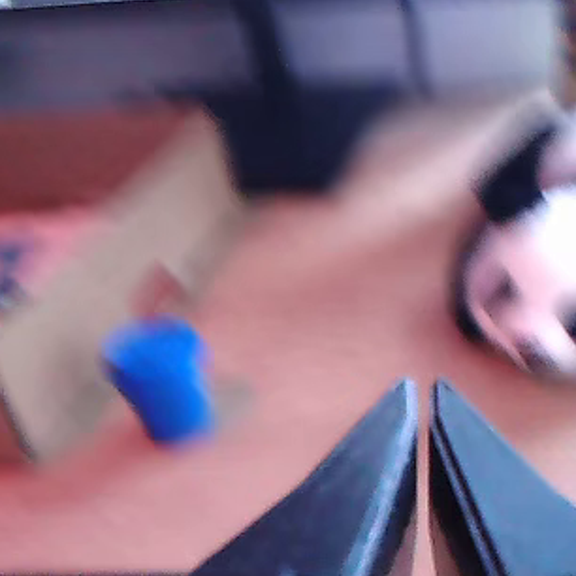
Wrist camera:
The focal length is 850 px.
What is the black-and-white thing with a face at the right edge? It looks like a panda toy, partly cut off by the edge of the photo.
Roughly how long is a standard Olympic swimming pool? 50 metres.
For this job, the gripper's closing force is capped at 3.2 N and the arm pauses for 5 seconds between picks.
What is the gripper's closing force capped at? The closing force is capped at 3.2 N.
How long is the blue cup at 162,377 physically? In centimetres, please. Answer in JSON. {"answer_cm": 5.1}
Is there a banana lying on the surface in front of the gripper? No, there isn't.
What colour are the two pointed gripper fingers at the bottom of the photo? Dark grey or black.
